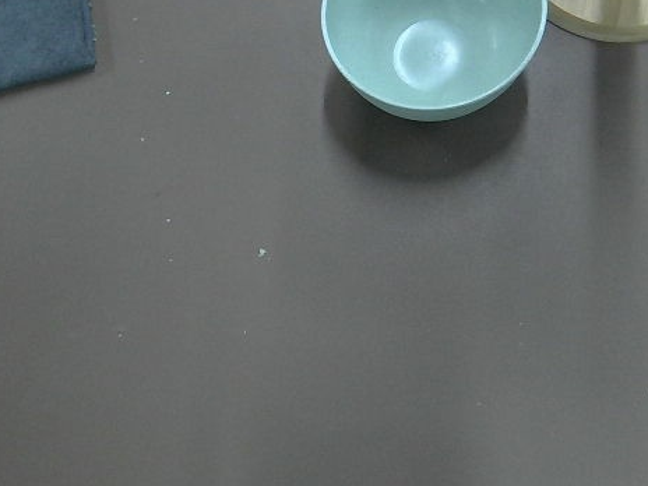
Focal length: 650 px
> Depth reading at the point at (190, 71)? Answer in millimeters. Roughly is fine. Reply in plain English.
Looking through the camera, the point at (190, 71) is about 468 mm away.
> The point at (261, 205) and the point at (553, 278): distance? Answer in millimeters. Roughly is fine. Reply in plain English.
distance from the point at (261, 205) to the point at (553, 278) is roughly 193 mm
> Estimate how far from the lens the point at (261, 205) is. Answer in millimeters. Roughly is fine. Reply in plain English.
The point at (261, 205) appears at a camera distance of 434 mm.
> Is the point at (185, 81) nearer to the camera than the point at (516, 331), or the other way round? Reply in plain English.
Between the point at (516, 331) and the point at (185, 81), the one that comes first in depth is the point at (516, 331).
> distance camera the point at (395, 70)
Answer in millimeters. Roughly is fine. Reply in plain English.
Judging by eye, the point at (395, 70) is 427 mm from the camera.
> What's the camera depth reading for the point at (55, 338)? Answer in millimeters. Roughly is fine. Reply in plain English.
The point at (55, 338) lies at roughly 437 mm from the camera.
